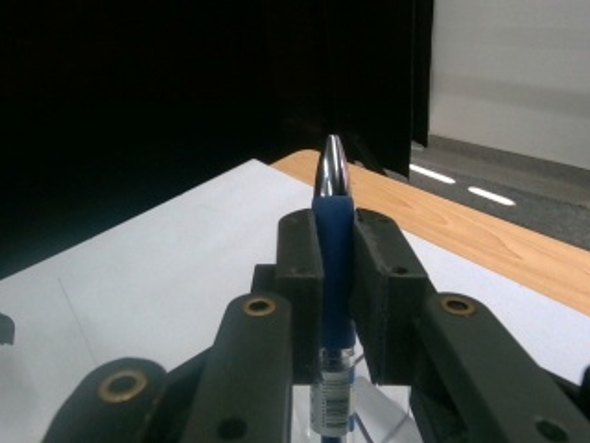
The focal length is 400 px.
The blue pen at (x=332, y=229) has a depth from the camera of 10.0 centimeters.
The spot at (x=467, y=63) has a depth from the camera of 156.7 centimeters.
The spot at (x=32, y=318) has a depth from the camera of 38.9 centimeters.
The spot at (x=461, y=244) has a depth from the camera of 40.7 centimeters.
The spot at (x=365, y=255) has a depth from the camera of 8.7 centimeters.
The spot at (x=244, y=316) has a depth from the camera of 6.7 centimeters.
